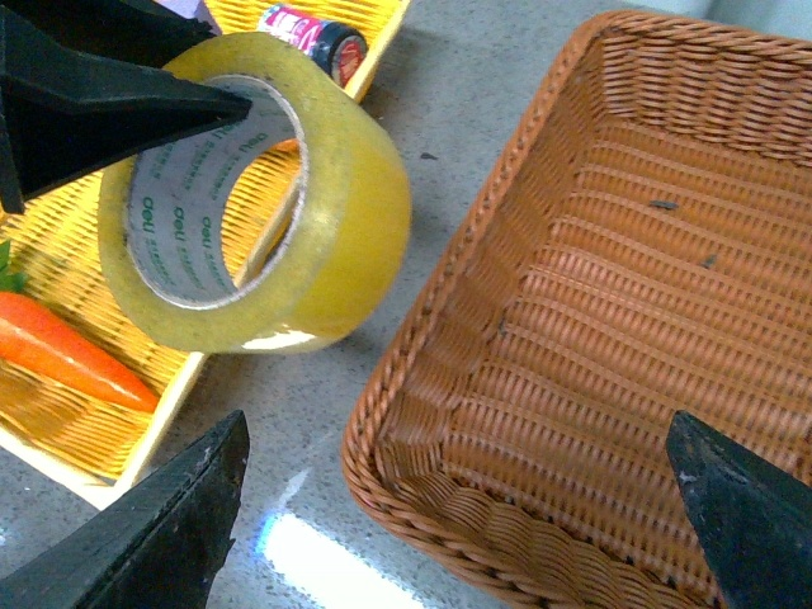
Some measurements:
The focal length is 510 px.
(1) Is the yellow tray seen at <91, 444> leftward or rightward of the gripper?
1: left
2: right
Solution: 1: left
(2) Robot self-check: advance 70 millimetres in gripper direction; still short of the yellow tray seen at <91, 444>?
1: No
2: Yes
Solution: 2: Yes
(3) In the camera on the hand, the yellow tray seen at <91, 444> is how much up or down from the gripper center line?
1: down 137 millimetres
2: up 137 millimetres
Solution: 1: down 137 millimetres
